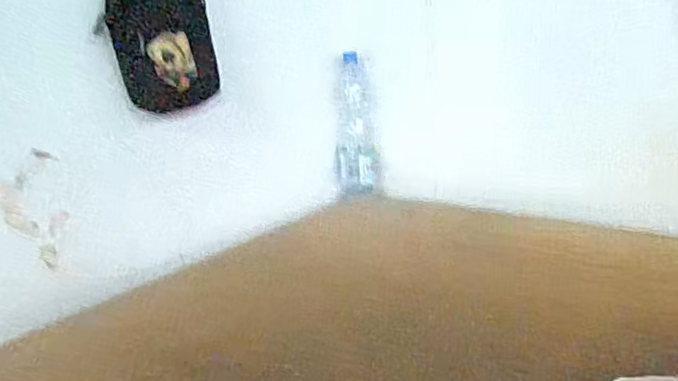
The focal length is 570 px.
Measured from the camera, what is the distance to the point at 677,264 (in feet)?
3.025

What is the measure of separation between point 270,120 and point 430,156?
14.75 inches

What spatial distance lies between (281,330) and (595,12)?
87.5 cm

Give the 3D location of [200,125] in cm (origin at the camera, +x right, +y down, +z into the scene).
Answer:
(-27.6, -13.1, 116.4)

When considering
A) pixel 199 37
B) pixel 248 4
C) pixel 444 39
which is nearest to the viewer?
pixel 199 37

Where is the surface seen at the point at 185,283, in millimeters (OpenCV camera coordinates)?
(-269, 163, 1029)

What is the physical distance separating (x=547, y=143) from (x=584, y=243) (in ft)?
0.919

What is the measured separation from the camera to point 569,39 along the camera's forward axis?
114.5cm

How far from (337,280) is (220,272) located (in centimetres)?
21.6

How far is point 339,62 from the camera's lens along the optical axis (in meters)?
1.253

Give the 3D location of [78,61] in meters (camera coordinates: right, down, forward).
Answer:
(-0.410, -0.204, 0.928)

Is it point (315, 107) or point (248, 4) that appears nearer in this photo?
point (248, 4)

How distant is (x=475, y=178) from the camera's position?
51.43 inches

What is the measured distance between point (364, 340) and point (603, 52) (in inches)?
28.94

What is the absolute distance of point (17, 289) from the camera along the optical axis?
3.275ft

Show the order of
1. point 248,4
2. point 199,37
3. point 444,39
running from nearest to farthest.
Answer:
1. point 199,37
2. point 248,4
3. point 444,39

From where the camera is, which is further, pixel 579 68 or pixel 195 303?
pixel 579 68

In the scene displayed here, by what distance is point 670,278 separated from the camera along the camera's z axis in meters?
0.924

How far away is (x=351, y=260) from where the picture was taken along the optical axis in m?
1.092

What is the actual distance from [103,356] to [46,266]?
0.193 metres

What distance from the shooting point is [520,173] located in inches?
49.92

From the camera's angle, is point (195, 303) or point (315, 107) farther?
point (315, 107)

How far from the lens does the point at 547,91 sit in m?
1.203
